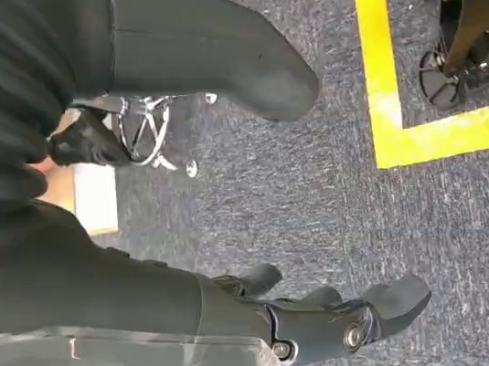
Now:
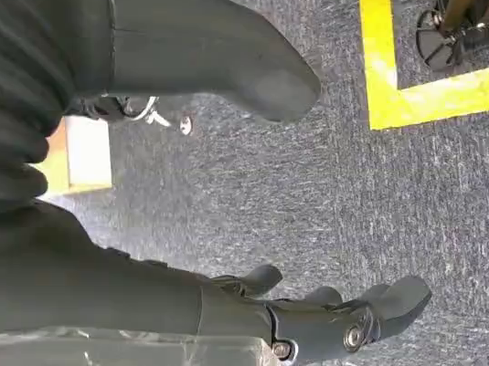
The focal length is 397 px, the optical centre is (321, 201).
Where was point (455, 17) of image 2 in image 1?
[458, 58]
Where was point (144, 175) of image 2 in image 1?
[151, 219]
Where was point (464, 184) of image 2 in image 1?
[477, 221]
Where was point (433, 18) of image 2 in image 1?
[436, 59]
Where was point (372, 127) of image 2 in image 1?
[379, 166]
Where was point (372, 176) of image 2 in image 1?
[381, 215]
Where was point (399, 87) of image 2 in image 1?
[405, 126]
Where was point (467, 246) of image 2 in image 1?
[483, 285]
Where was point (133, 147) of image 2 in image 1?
[140, 191]
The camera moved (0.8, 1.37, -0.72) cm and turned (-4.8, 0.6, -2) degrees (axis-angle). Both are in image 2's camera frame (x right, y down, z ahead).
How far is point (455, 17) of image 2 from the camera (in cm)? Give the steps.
Match in image 1: (458, 58)
Lens distortion: small
Corrected for the turn = (458, 58) rotated by (4.8, -0.6, 2) degrees = (464, 25)
Disparity in x = 464 - 455 = 9 px, too small to triangulate
Depth ~ 49.0 cm
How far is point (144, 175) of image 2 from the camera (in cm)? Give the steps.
Match in image 1: (151, 219)
Lens distortion: small
Corrected for the turn = (151, 219) rotated by (4.8, -0.6, 2) degrees = (146, 180)
Disparity in y = 180 - 175 = 5 px, too small to triangulate
Depth ~ 119.9 cm
